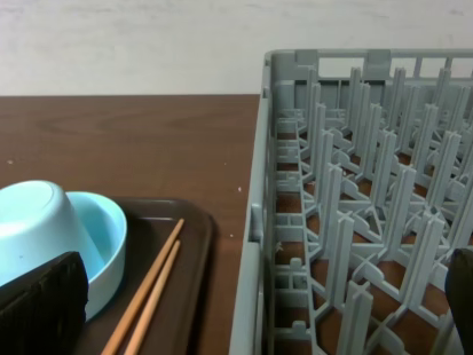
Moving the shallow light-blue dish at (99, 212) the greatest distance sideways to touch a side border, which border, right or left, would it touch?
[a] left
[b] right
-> [b] right
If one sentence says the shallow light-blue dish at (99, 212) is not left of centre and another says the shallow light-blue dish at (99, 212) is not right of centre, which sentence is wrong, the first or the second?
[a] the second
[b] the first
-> [b] the first
